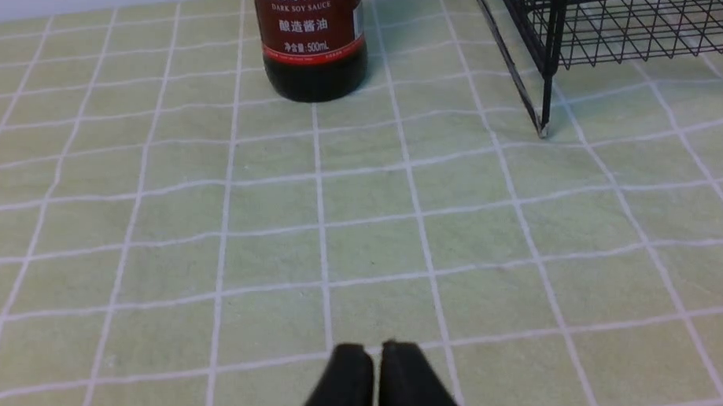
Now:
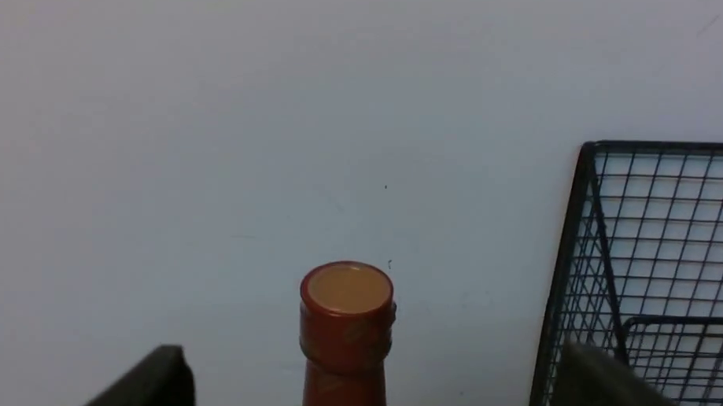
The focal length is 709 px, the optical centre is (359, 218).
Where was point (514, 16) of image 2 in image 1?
out of view
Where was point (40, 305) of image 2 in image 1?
out of view
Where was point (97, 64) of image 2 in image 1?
out of view
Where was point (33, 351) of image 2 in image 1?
out of view
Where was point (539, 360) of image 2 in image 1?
out of view
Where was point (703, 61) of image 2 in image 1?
out of view
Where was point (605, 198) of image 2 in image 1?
out of view
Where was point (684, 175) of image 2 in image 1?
out of view
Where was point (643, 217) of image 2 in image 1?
out of view
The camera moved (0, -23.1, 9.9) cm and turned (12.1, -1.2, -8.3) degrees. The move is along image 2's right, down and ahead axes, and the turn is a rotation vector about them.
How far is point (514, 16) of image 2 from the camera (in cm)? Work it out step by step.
In image 1: out of view, so can't triangulate
Estimated depth ≈ 32.6 cm
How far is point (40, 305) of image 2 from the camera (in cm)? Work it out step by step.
In image 1: out of view, so can't triangulate
Estimated depth ≈ 39.8 cm
